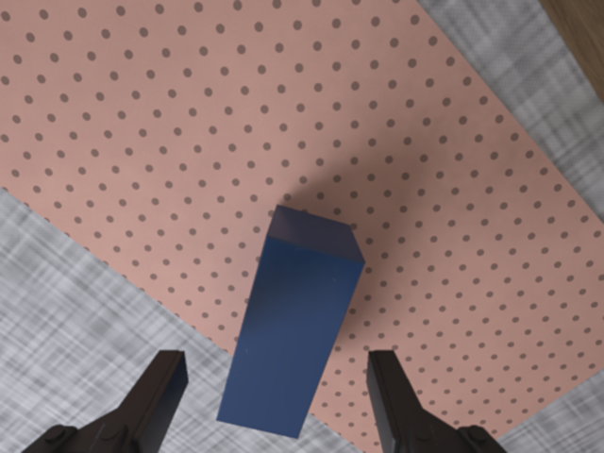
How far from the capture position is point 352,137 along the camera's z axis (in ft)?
0.532

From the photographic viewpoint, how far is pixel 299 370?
0.471ft

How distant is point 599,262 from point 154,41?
260 mm

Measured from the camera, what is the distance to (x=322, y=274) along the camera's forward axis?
12.9 centimetres

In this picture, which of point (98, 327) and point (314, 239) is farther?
point (98, 327)

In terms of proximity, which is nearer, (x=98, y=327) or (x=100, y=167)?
(x=100, y=167)

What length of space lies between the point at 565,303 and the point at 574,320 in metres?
0.014

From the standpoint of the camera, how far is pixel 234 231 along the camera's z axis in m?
0.178

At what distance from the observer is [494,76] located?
155 millimetres

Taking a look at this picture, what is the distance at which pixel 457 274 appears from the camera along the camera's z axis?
7.27 inches

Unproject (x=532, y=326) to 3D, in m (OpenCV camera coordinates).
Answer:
(0.139, 0.060, 0.195)

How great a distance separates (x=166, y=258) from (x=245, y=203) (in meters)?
0.057

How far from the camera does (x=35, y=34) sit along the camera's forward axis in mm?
149

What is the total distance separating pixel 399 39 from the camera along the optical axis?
0.149 meters

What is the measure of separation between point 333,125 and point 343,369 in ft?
0.487

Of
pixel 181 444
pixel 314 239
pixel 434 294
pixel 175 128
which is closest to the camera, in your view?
pixel 314 239

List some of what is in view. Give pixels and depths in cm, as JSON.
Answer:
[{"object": "box", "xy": [291, 321], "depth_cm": 13.6}]

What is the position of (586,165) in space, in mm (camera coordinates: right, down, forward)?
(147, -31, 167)
